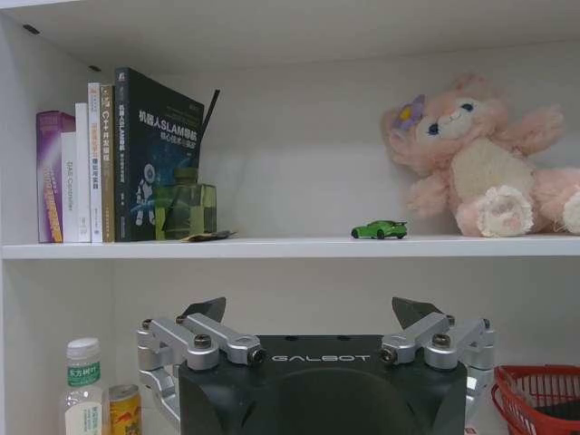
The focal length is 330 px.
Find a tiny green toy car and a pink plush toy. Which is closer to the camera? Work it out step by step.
Tiny green toy car: at (380, 229), depth ≈ 44.6 cm
Pink plush toy: at (480, 163), depth ≈ 51.2 cm
Comparison: 44.6 < 51.2
Answer: tiny green toy car
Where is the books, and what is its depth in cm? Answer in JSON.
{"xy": [119, 159], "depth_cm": 51.2}
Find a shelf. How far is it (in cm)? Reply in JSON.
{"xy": [290, 246], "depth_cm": 42.3}
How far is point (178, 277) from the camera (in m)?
0.700
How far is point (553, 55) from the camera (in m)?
0.575
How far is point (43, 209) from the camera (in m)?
0.539
